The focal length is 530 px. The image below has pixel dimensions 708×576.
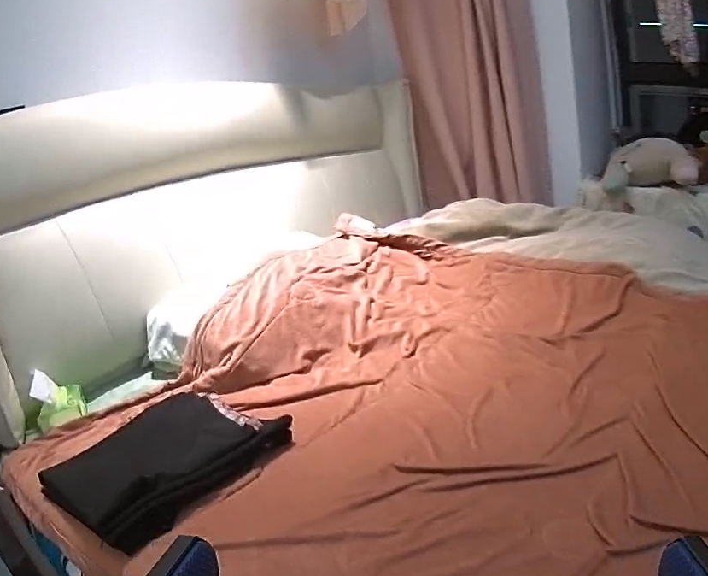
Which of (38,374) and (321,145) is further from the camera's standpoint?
(321,145)

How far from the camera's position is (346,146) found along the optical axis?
1.883m

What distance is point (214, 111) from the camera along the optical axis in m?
1.463

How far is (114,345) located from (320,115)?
105.7cm

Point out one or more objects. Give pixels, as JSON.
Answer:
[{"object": "orange-brown blanket", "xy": [530, 460]}, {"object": "folded black garment", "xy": [162, 460]}]

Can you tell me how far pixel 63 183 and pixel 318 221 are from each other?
0.827 meters

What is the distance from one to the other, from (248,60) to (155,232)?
0.731 m

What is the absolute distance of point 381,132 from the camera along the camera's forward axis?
2005 mm

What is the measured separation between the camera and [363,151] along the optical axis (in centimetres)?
195.5

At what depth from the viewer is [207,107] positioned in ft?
4.754

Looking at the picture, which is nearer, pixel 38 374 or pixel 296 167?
pixel 38 374

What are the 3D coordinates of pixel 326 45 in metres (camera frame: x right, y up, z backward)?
(-0.129, 0.927, -1.935)

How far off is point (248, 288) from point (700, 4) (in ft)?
6.000

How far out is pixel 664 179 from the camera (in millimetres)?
1501

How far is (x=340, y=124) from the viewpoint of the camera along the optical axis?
1.870 metres

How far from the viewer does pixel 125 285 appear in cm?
116.6

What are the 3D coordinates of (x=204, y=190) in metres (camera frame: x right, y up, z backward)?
(-0.401, 0.271, -1.414)
